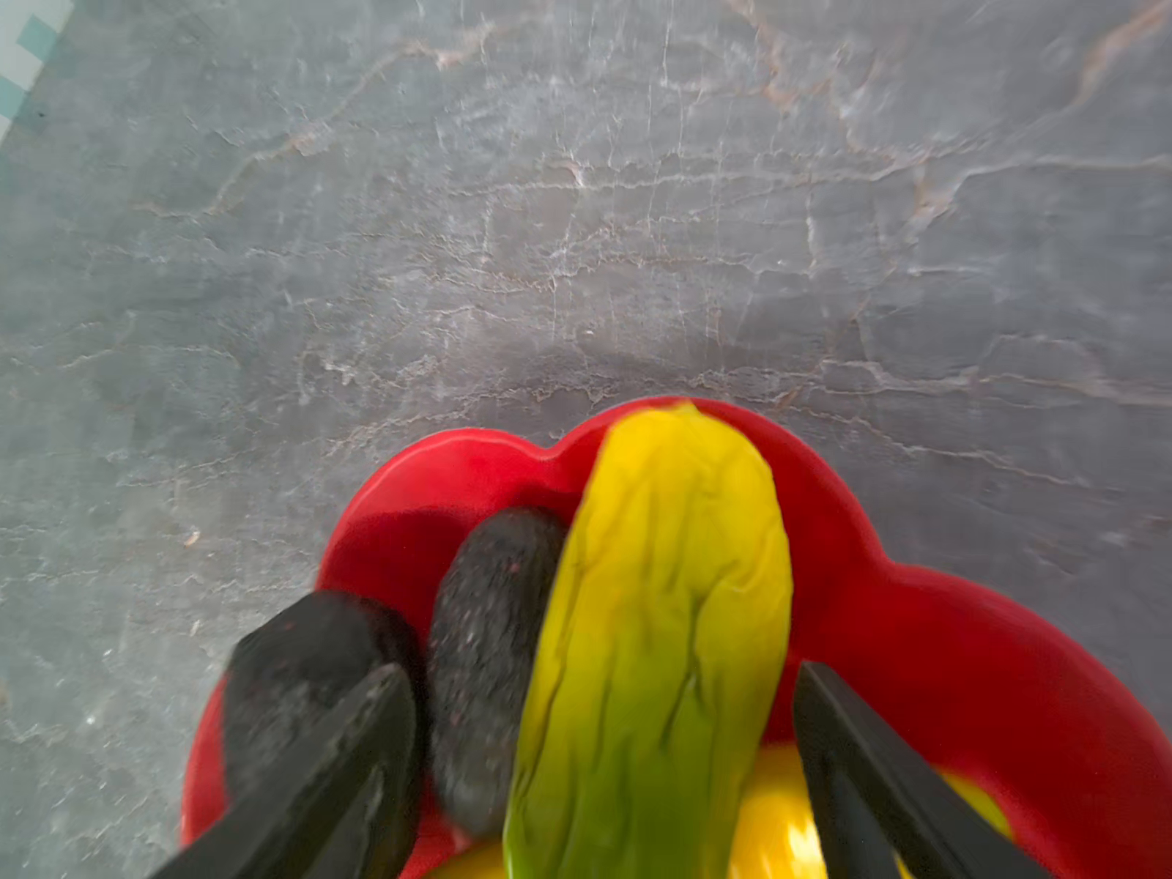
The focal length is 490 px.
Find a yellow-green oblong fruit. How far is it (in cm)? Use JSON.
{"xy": [660, 654], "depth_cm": 9.6}
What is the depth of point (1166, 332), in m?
0.14
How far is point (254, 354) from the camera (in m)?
0.26
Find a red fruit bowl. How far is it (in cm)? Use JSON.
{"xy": [997, 697], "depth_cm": 10.1}
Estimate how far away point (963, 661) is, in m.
0.10
